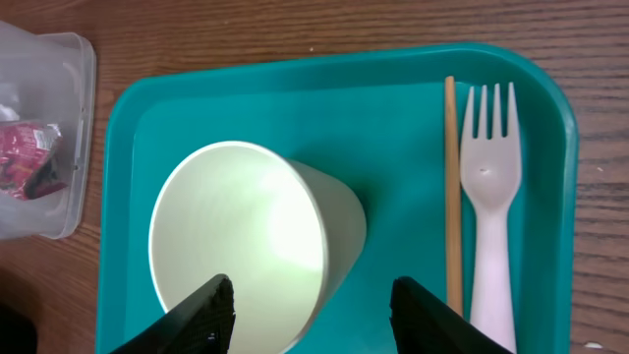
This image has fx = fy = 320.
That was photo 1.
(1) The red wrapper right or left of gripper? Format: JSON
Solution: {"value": "left"}
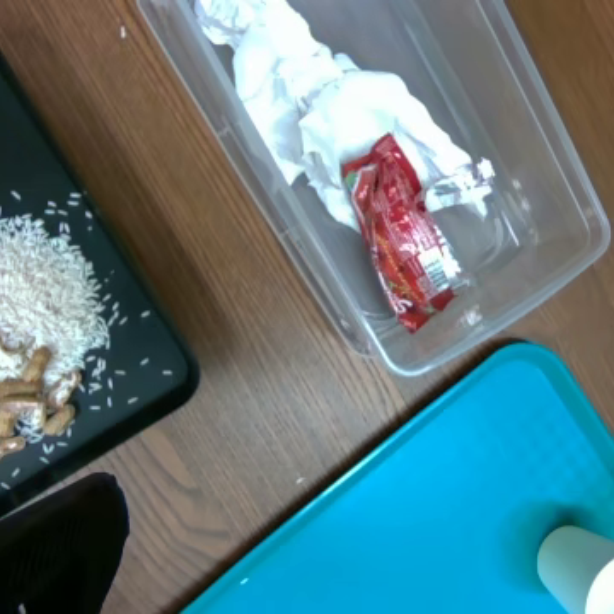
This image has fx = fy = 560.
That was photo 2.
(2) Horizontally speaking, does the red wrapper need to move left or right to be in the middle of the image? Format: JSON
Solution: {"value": "left"}
